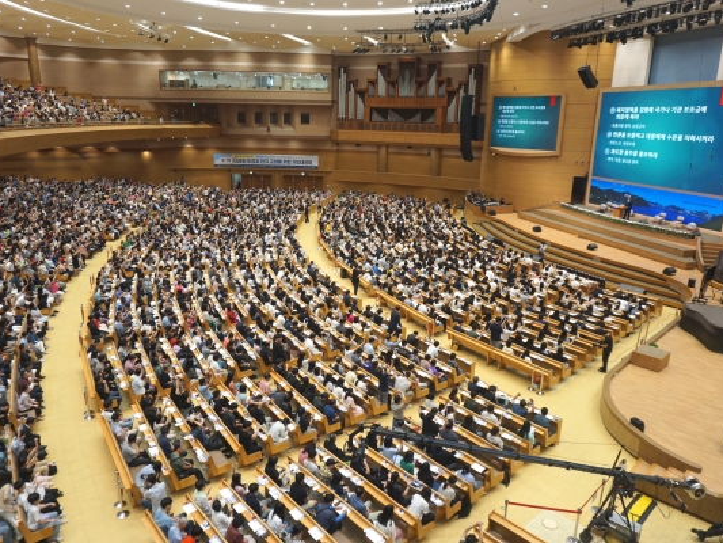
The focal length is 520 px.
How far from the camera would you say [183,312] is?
11649 millimetres

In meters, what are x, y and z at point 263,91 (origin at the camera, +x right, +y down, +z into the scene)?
(-5.43, -9.98, 28.87)

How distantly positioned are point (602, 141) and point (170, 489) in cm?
1928

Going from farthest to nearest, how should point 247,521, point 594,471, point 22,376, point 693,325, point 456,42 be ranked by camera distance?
point 456,42 → point 693,325 → point 22,376 → point 247,521 → point 594,471

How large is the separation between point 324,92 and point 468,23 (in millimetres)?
14727

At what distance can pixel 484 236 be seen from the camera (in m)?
20.9

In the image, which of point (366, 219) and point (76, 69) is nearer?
point (366, 219)

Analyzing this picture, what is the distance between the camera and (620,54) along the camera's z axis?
19.3 meters

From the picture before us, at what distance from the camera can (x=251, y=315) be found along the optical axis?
11.7m

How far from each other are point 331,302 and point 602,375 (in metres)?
6.13

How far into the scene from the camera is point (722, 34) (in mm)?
16038

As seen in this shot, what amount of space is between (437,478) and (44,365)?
25.7 ft

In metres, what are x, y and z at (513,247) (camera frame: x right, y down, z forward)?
(5.56, -0.87, 19.16)

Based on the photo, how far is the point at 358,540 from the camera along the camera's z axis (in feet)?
19.6

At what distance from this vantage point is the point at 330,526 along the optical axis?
18.9 ft

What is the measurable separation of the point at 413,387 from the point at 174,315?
5639mm

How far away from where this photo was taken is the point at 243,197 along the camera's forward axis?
25760 millimetres

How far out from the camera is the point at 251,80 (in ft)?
95.1

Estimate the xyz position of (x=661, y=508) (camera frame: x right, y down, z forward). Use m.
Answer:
(3.82, 3.02, 6.68)

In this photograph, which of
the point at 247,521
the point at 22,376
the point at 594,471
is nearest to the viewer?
the point at 594,471

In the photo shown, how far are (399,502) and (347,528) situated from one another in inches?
26.6

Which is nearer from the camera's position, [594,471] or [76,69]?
[594,471]

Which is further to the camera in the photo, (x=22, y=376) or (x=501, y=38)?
(x=501, y=38)
